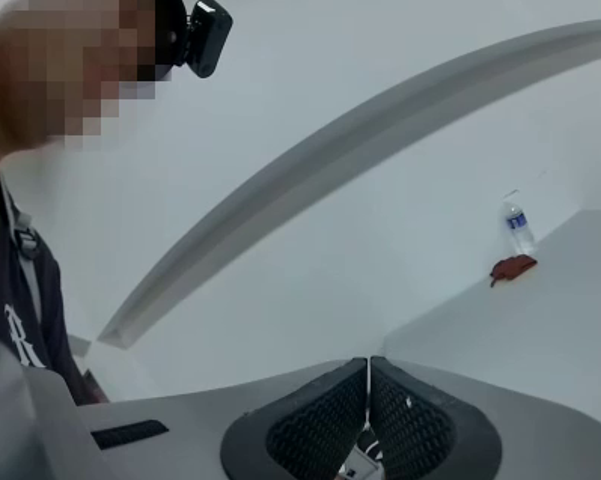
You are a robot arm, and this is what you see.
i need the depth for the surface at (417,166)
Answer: 26.3in
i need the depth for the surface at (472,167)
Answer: 24.1in
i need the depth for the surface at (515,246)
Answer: 23.2in
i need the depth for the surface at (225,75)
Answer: 26.8in
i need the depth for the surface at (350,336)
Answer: 31.8in
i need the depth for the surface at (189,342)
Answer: 40.5in
